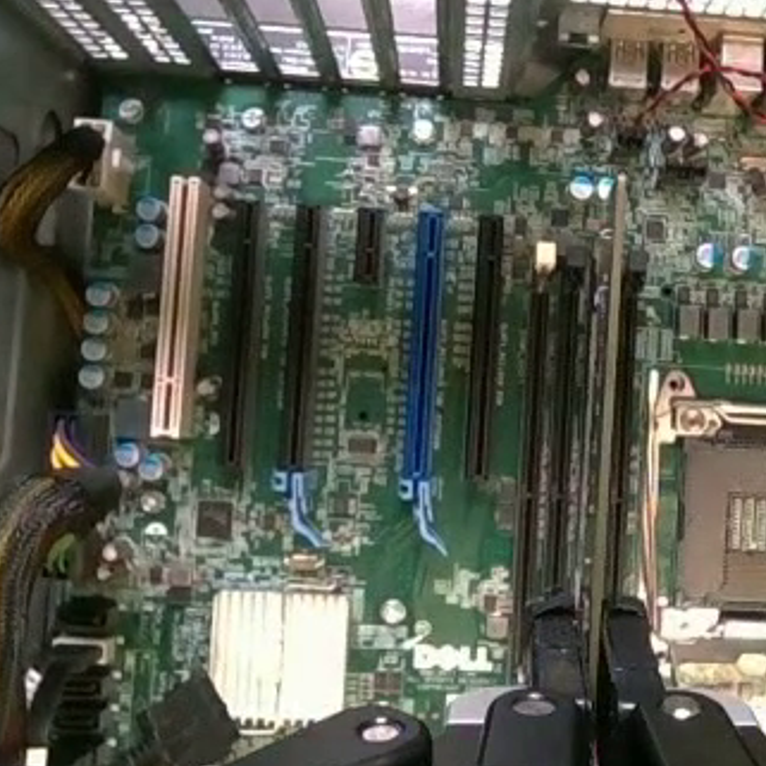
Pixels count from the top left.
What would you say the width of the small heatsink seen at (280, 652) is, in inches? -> Approximately 1.7in.
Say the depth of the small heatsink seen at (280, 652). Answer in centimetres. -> The camera is 30.4cm from the small heatsink seen at (280, 652).
